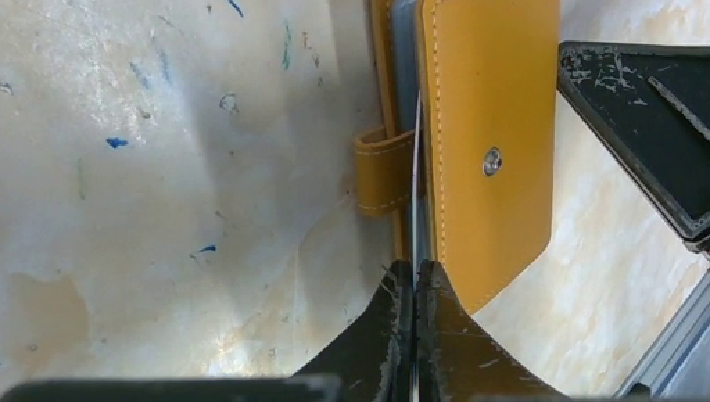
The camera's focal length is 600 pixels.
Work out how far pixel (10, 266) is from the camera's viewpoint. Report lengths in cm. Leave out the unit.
12
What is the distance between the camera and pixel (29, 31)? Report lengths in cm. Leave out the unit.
11
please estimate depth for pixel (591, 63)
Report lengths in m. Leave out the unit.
0.19
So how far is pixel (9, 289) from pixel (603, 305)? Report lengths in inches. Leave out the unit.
12
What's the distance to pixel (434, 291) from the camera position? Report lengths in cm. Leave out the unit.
12
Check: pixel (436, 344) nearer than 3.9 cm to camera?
no
